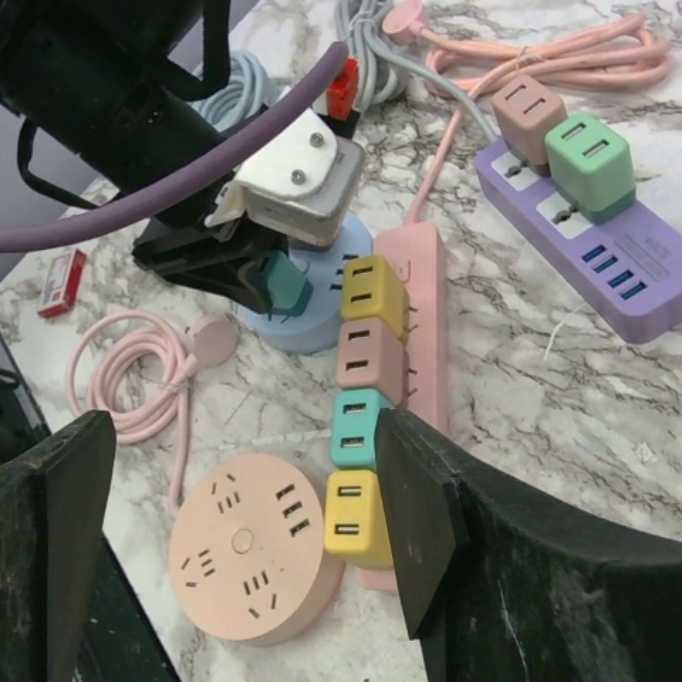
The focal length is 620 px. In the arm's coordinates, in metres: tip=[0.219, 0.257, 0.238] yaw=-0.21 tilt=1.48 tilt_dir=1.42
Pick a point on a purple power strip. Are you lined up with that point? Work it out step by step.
Purple power strip: at (635, 269)
Spot straight below the gripper: (473, 593)
Offset right in the picture ≈ 0.118 m
Offset up in the picture ≈ 0.140 m
Picture right, in the arm's axes = (cos(yaw), sin(yaw)) = (cos(-0.21), sin(-0.21)) = (0.978, -0.208)
Picture up, in the arm's axes = (-sin(yaw), cos(yaw)) = (0.208, 0.978)
Move = offset right * picture right + offset up * picture up = 0.118 * (0.978, -0.208) + 0.140 * (0.208, 0.978) = (0.145, 0.112) m
Goal = tip + move = (0.219, 0.257) + (0.145, 0.112) = (0.364, 0.369) m
Length of the move = sqrt(0.145^2 + 0.112^2) = 0.183 m
Lined up (within 0.02 m)? 0.183 >= 0.02, so no
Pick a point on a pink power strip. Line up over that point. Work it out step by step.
Pink power strip: at (409, 245)
Spot straight below the gripper: (473, 593)
Offset right in the picture ≈ 0.005 m, after correcting for the viewing angle (in raw pixels, the point is left of the landing spot)
Offset up in the picture ≈ 0.210 m
Picture right, in the arm's axes = (cos(yaw), sin(yaw)) = (cos(-0.21), sin(-0.21)) = (0.978, -0.208)
Picture up, in the arm's axes = (-sin(yaw), cos(yaw)) = (0.208, 0.978)
Move = offset right * picture right + offset up * picture up = 0.005 * (0.978, -0.208) + 0.210 * (0.208, 0.978) = (0.049, 0.204) m
Goal = tip + move = (0.219, 0.257) + (0.049, 0.204) = (0.268, 0.461) m
Length of the move = sqrt(0.049^2 + 0.204^2) = 0.210 m
Already lined up (within 0.02 m)? 0.210 >= 0.02, so no
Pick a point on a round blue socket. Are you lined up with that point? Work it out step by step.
Round blue socket: at (301, 333)
Spot straight below the gripper: (473, 593)
Offset right in the picture ≈ -0.077 m
Offset up in the picture ≈ 0.171 m
Picture right, in the arm's axes = (cos(yaw), sin(yaw)) = (cos(-0.21), sin(-0.21)) = (0.978, -0.208)
Picture up, in the arm's axes = (-sin(yaw), cos(yaw)) = (0.208, 0.978)
Move = offset right * picture right + offset up * picture up = -0.077 * (0.978, -0.208) + 0.171 * (0.208, 0.978) = (-0.040, 0.183) m
Goal = tip + move = (0.219, 0.257) + (-0.040, 0.183) = (0.179, 0.440) m
Length of the move = sqrt((-0.040)^2 + 0.183^2) = 0.187 m
Lined up (within 0.02 m)? 0.187 >= 0.02, so no
